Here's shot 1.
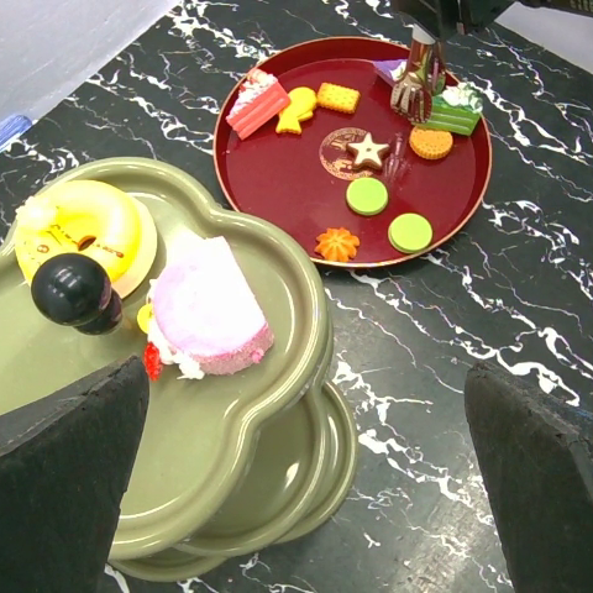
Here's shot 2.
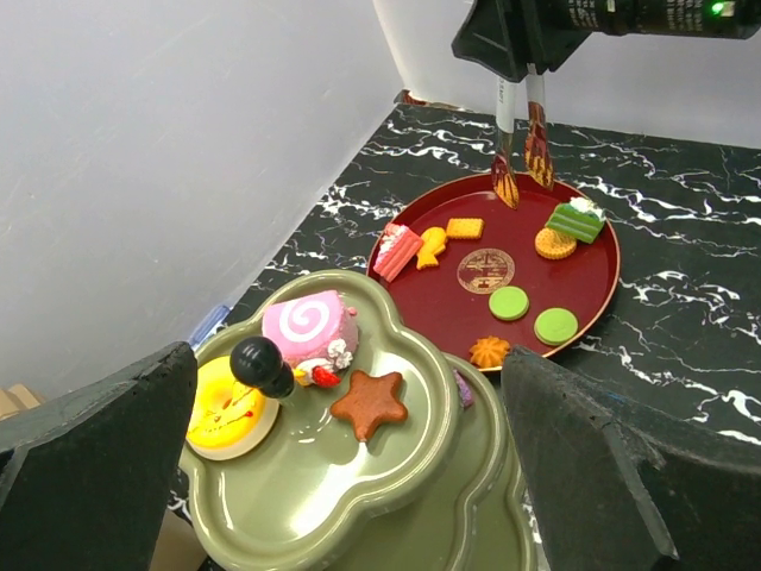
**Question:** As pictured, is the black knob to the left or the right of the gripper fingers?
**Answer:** left

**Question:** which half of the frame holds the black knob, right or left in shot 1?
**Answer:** left

